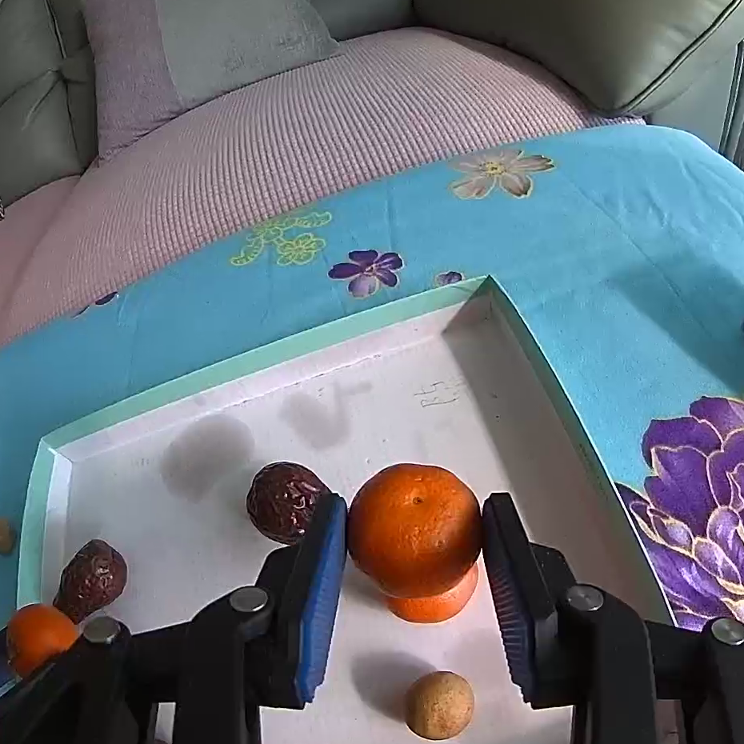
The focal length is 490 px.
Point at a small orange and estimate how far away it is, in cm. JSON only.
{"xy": [413, 518], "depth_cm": 11.3}
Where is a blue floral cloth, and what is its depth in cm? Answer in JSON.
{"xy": [626, 241], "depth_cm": 28.2}
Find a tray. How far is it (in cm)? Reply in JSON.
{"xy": [444, 378], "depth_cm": 24.9}
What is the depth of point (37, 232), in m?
0.621
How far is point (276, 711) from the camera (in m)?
0.167
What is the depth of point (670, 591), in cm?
16.5
